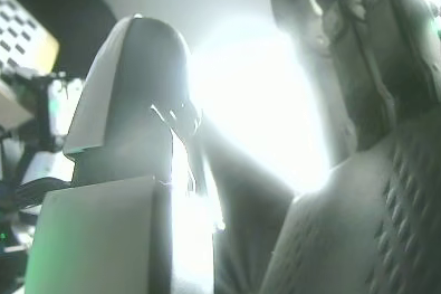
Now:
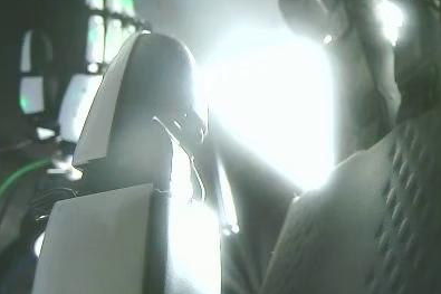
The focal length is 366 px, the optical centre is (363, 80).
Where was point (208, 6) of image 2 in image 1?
out of view
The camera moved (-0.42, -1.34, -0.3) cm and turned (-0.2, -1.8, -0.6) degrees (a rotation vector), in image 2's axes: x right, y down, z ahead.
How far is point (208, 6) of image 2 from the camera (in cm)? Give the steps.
In image 1: out of view, so can't triangulate
Depth ≈ 47.0 cm
